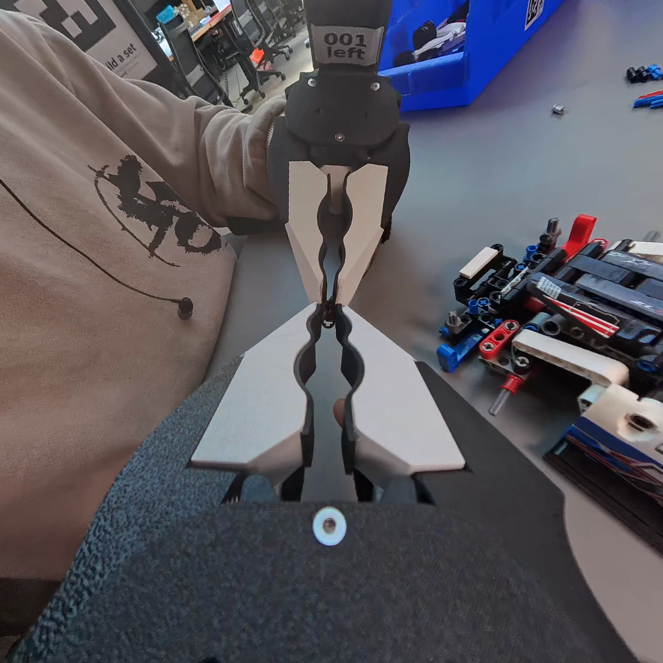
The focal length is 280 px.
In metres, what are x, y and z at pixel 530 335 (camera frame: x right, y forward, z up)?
(0.091, 0.128, -0.002)

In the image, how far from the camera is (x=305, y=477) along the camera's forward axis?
172 mm

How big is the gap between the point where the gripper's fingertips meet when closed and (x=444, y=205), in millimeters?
169

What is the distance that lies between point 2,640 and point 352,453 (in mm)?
311

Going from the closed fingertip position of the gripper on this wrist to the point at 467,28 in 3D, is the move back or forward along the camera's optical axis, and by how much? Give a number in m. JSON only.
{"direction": "forward", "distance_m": 0.101}

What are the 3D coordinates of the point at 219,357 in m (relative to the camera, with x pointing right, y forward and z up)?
(-0.107, 0.265, -0.025)

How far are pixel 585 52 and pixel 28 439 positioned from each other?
0.561 m

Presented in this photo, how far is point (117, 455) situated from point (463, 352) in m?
0.241

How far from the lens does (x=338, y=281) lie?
168 millimetres

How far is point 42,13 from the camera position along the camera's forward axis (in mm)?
443

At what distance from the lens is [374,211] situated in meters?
0.172

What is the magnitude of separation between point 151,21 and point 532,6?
615.4 cm

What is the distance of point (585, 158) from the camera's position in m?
0.210

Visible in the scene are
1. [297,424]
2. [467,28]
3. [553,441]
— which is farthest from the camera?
[467,28]

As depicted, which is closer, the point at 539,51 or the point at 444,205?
the point at 444,205

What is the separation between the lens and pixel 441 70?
0.292 meters

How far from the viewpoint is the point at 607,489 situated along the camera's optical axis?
0.112 metres

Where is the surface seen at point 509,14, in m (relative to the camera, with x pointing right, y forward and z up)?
(0.183, 0.286, 0.326)

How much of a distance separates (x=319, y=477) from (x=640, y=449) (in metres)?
0.143

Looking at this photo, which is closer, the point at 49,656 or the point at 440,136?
the point at 49,656

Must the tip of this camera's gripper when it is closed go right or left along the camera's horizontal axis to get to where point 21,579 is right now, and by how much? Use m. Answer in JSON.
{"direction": "left", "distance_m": 0.206}

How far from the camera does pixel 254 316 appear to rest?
0.911ft

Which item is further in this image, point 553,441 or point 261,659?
point 553,441

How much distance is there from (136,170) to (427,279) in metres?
0.292

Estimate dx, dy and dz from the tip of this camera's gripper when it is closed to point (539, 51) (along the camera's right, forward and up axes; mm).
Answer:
(234, 160, 300)

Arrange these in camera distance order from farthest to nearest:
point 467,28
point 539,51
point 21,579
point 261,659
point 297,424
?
point 539,51, point 467,28, point 21,579, point 297,424, point 261,659

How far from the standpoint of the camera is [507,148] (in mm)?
252
